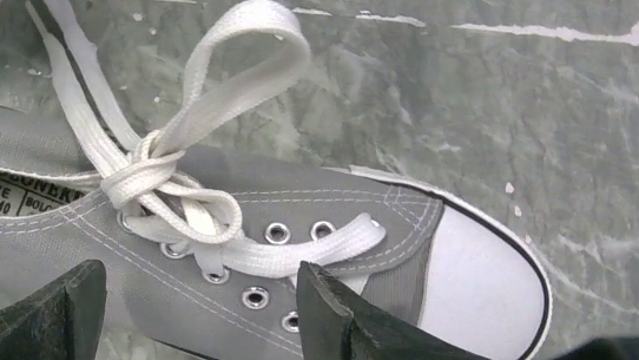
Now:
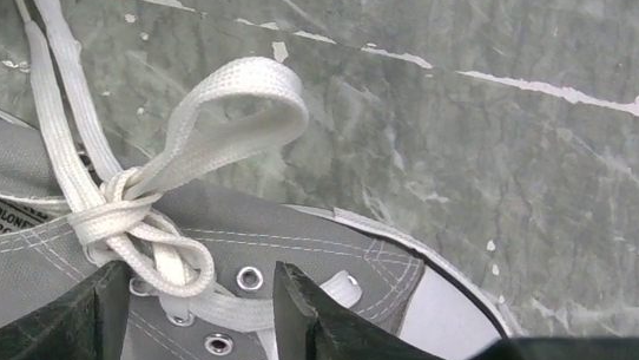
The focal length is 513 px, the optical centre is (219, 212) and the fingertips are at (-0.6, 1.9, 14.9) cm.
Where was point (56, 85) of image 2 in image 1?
[76, 81]
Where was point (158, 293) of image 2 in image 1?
[193, 248]
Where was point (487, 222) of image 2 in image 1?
[502, 165]
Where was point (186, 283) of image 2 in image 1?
[218, 234]
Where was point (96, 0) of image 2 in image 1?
[105, 5]
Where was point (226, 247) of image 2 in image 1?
[252, 207]
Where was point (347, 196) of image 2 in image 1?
[361, 156]
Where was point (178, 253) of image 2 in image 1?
[206, 209]
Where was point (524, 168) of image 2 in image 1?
[530, 109]
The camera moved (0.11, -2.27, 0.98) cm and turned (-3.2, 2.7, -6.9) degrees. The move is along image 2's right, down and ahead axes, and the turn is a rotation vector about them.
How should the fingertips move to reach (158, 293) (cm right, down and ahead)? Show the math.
Match in image 1: (193, 248)
Lens distortion: small
Without the rotation = (193, 248) rotated by (3.2, -2.7, 6.9) degrees = (166, 215)
Shift in y = 215 - 293 = -78 px
Pixels from centre = 215 - 212 = 3 px
Depth = (focal length × move down - pixels from centre × move ahead) / shift = (513 × (-2.27) - 3 × 0.98) / (-78) = (-1164.51 - 2.94) / (-78) = -1167.45 / (-78) = 15.0 cm
Right of the camera = (x - centre x) × depth / focal length = (158 - 219) × 15.0 / 513 = -1.8 cm
Down from the camera = (y - centre y) × depth / focal length = (293 - 212) × 15.0 / 513 = 2.4 cm
From the fingertips = (right, down, depth) - fingertips = (-1.8, 2.4, 15.0) - (-0.6, 1.9, 14.9) = (-1.2, 0.5, 0.1) cm
Between the fingers? yes
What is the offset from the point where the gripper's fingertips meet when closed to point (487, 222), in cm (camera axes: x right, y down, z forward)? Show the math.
Match in image 1: (502, 165)
Lens distortion: small
Without the rotation = (502, 165) rotated by (3.2, -2.7, 6.9) degrees = (478, 170)
Shift in y = 170 - 222 = -52 px
Pixels from centre = 170 - 212 = -42 px
Depth = (focal length × move down - pixels from centre × move ahead) / shift = (513 × (-2.27) - (-42) × 0.98) / (-52) = (-1164.51 - (-41.16)) / (-52) = -1123.35 / (-52) = 21.6 cm
Right of the camera = (x - centre x) × depth / focal length = (487 - 219) × 21.6 / 513 = 11.3 cm
Down from the camera = (y - centre y) × depth / focal length = (222 - 212) × 21.6 / 513 = 0.4 cm
From the fingertips = (right, down, depth) - fingertips = (11.3, 0.4, 21.6) - (-0.6, 1.9, 14.9) = (11.9, -1.5, 6.7) cm
Between the fingers? no
